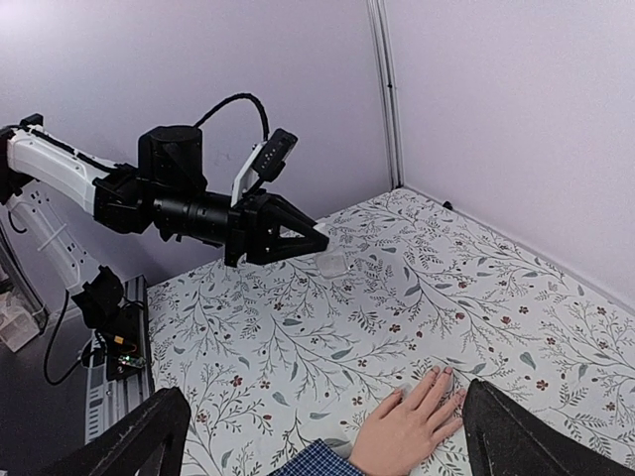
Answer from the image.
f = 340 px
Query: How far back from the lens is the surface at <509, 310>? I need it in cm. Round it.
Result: 47 centimetres
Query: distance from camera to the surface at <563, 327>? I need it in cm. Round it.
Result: 41 centimetres
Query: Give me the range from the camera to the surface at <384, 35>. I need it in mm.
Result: 745 millimetres
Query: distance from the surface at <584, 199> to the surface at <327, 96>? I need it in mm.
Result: 606 millimetres
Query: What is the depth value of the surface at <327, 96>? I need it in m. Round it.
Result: 0.77 metres
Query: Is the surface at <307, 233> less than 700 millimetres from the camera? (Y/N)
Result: Y
